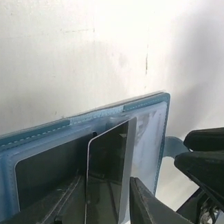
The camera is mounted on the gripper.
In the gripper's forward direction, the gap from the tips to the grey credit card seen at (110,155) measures 2 centimetres.
